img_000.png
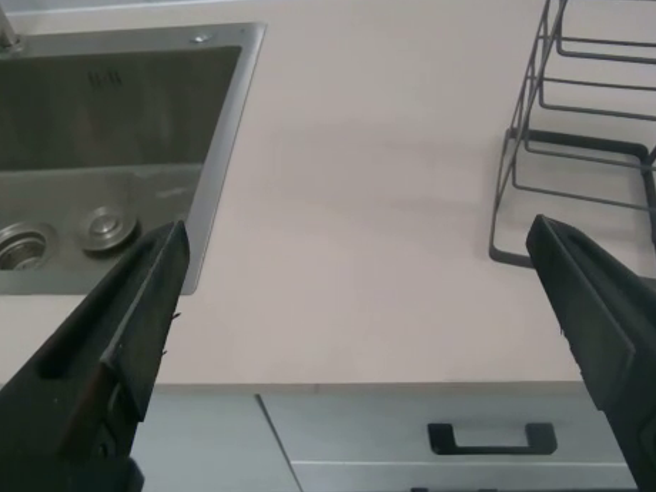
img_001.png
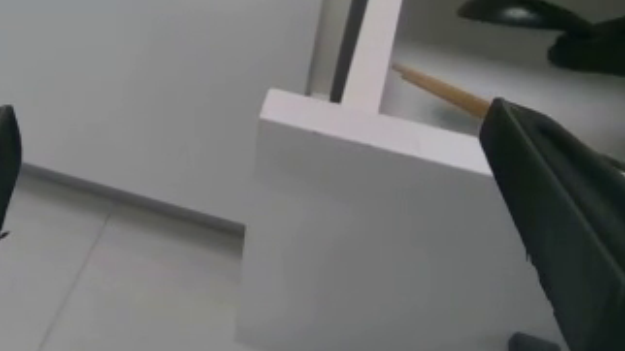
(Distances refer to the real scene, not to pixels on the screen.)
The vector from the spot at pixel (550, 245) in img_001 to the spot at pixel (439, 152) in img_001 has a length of 13.9 cm.
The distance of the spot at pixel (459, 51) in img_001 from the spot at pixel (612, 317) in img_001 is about 45.9 cm.
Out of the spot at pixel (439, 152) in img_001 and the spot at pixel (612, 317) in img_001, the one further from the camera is the spot at pixel (439, 152) in img_001.
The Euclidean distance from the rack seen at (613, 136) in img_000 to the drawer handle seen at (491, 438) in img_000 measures 29.5 cm.
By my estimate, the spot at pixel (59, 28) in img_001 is 52.4 cm from the camera.
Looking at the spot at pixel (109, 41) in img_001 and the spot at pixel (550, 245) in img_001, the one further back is the spot at pixel (109, 41) in img_001.
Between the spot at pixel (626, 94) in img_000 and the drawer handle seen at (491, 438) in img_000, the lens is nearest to the drawer handle seen at (491, 438) in img_000.
